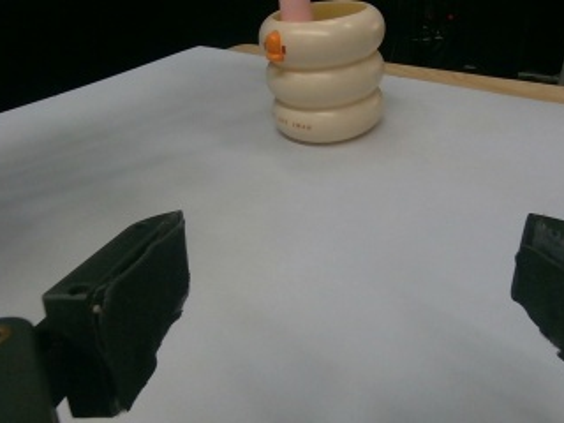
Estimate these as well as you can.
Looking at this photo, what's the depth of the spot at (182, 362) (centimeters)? The spot at (182, 362) sits about 18.5 cm away.
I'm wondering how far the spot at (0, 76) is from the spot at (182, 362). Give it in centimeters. It comes to 67.2 cm.
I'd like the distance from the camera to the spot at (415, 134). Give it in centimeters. The spot at (415, 134) sits about 32.3 cm away.
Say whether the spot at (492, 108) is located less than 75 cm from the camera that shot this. yes
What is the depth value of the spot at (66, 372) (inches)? It's about 2.6 in away.
